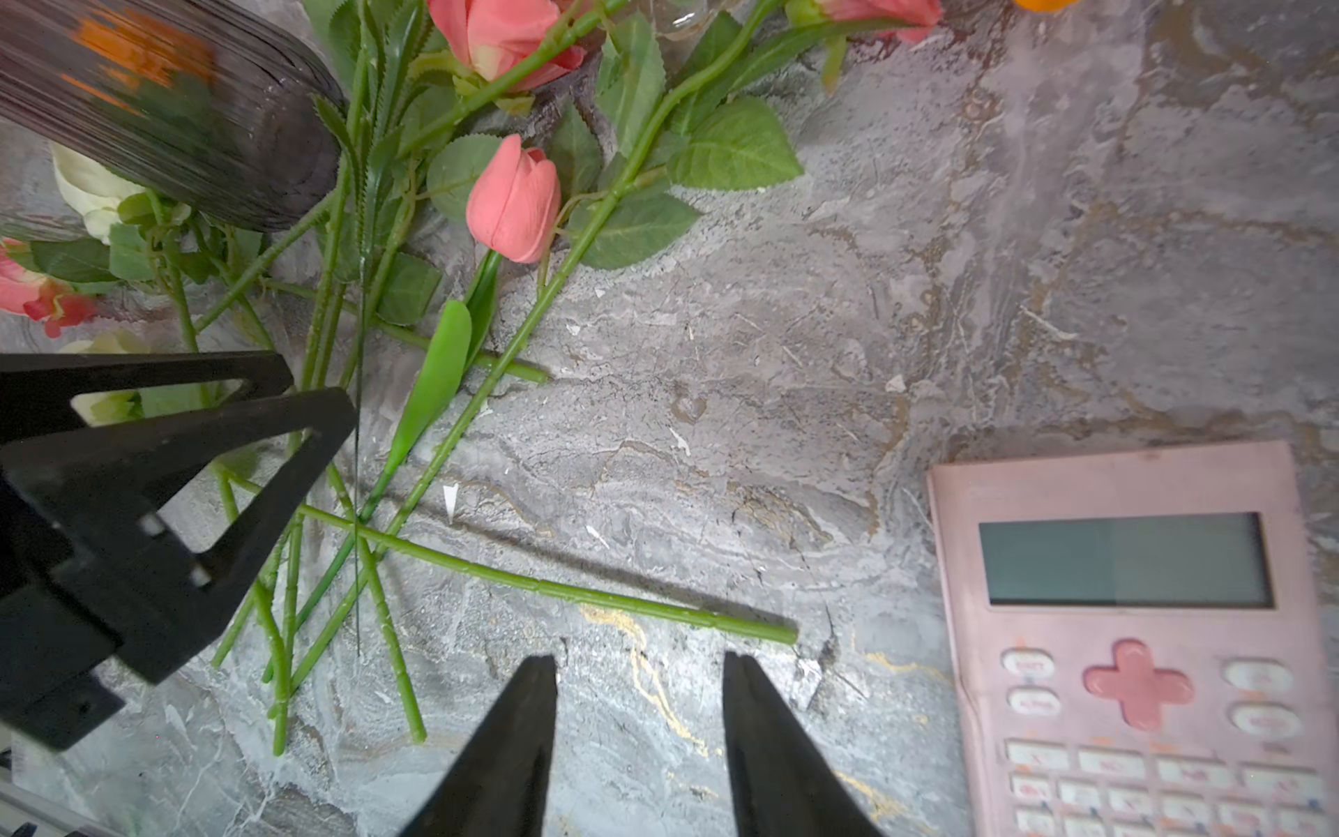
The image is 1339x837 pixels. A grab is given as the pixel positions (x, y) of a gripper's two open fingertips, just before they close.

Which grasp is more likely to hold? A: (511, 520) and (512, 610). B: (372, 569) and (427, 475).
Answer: A

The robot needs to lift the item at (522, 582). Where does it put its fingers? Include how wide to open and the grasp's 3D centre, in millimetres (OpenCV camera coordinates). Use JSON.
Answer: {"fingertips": [[508, 595], [514, 534]], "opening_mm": 27, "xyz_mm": [-62, 67, 221]}

